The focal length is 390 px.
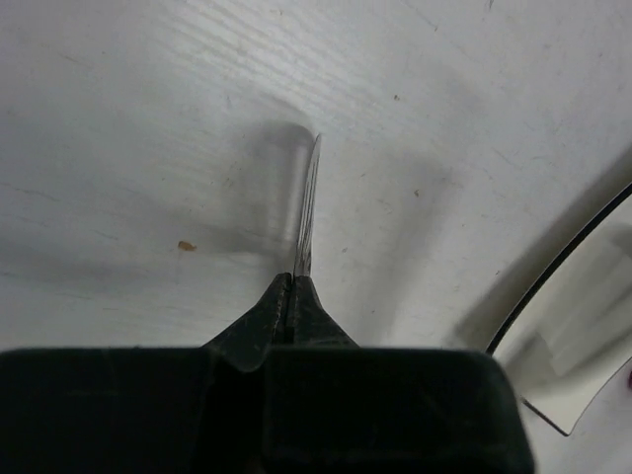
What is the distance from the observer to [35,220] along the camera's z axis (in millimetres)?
125

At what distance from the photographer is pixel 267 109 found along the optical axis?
13.8 cm

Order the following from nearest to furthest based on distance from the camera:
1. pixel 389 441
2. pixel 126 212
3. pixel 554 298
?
pixel 389 441
pixel 126 212
pixel 554 298

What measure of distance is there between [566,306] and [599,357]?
10.8 centimetres

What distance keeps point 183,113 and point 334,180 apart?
6.5 cm

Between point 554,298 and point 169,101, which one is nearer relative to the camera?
point 169,101

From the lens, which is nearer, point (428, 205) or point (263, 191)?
point (263, 191)

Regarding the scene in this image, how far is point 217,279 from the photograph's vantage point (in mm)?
162

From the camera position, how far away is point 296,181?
0.509ft

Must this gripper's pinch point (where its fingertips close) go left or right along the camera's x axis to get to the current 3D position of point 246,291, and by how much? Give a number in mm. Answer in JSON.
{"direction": "left", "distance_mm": 22}

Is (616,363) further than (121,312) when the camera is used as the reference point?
Yes

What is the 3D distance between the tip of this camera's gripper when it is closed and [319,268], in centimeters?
3.3

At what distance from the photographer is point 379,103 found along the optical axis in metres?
0.153

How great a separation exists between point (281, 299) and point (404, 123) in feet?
0.311

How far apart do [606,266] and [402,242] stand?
18.7 cm

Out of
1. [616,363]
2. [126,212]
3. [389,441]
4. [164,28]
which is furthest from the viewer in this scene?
[616,363]

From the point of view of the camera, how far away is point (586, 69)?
18.8 cm

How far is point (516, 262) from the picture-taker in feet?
0.787

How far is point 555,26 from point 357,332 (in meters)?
0.172

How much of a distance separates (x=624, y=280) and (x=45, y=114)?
0.376 meters

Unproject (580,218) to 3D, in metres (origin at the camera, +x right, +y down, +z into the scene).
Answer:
(0.173, -0.014, 0.245)

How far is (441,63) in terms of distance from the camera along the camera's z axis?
0.513 feet

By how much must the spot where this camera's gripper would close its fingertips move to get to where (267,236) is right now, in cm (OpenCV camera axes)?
(-1.2, -1.9, 1.2)

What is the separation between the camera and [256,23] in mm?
123

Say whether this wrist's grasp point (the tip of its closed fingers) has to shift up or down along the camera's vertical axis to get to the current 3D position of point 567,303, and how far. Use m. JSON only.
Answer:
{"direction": "down", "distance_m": 0.028}

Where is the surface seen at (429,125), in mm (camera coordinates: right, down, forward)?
(52, -50, 168)

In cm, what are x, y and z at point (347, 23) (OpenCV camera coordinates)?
(1.3, -7.6, 13.4)
